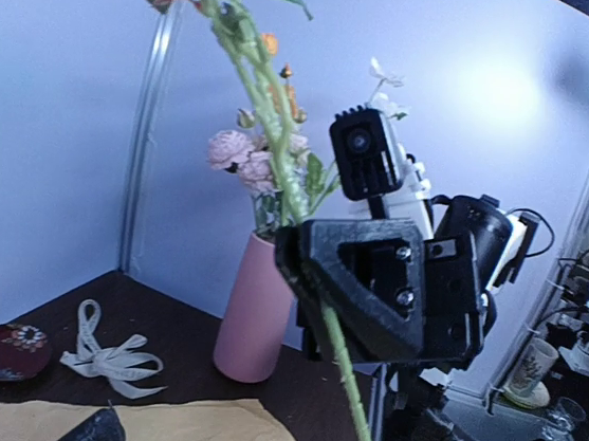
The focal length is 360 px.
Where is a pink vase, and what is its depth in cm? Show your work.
Location: (252, 330)
Edges: (229, 302), (286, 320)
Span in the image = √((286 − 229)² + (320 − 302)²) = 60 px
Actual span ≈ 10.3 cm
Depth = focal length × actual span / span in the image = 360 × 10.3 / 60 = 61.8 cm
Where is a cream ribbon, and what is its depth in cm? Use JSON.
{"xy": [111, 362], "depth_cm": 55.9}
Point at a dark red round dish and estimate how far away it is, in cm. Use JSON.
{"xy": [13, 351], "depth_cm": 50.5}
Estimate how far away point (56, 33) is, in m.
0.48
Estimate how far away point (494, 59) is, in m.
0.54
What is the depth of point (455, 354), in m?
0.13
